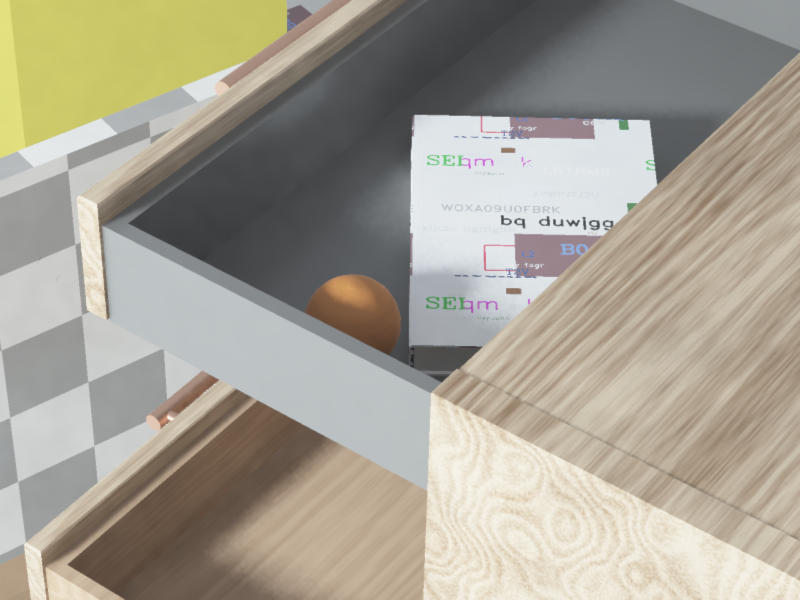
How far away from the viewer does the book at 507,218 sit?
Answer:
1.07 meters
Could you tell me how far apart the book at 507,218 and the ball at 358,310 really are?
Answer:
0.12 meters
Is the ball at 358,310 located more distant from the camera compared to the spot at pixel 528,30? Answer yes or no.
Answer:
No
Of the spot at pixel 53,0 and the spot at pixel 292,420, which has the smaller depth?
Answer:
The spot at pixel 292,420
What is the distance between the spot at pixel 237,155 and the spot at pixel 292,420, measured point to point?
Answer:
0.32 meters
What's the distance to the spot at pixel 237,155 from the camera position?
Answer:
1.06 meters
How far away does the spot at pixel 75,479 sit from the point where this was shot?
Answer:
1.58 meters
